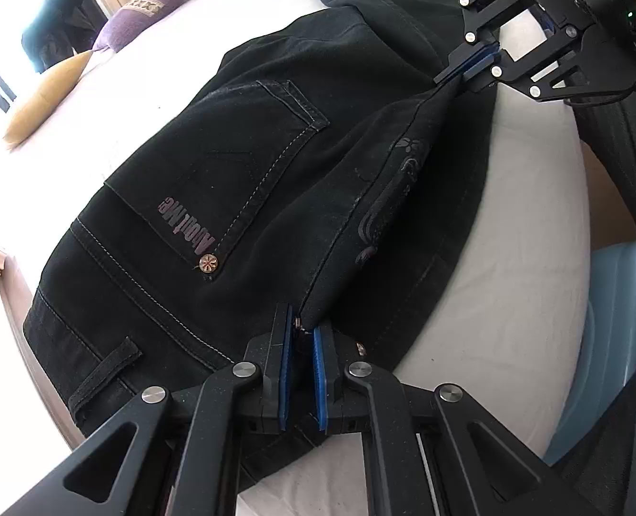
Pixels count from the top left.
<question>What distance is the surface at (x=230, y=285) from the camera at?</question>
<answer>The surface at (x=230, y=285) is at a depth of 14.2 cm.</answer>
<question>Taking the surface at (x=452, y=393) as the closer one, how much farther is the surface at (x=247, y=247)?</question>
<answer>The additional distance from the camera to the surface at (x=247, y=247), beyond the surface at (x=452, y=393), is 8.0 cm.</answer>
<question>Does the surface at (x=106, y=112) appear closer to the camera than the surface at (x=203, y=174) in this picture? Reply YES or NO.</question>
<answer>NO.</answer>
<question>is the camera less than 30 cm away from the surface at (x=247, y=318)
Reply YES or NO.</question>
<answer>YES.</answer>
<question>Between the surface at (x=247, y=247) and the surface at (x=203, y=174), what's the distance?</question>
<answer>The distance separating the surface at (x=247, y=247) and the surface at (x=203, y=174) is roughly 5.2 cm.</answer>
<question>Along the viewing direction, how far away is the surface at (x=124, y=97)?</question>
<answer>In this image, the depth of the surface at (x=124, y=97) is roughly 38.1 cm.</answer>
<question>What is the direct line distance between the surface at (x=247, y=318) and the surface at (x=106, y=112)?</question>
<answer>The surface at (x=247, y=318) and the surface at (x=106, y=112) sit about 50.4 cm from each other.</answer>
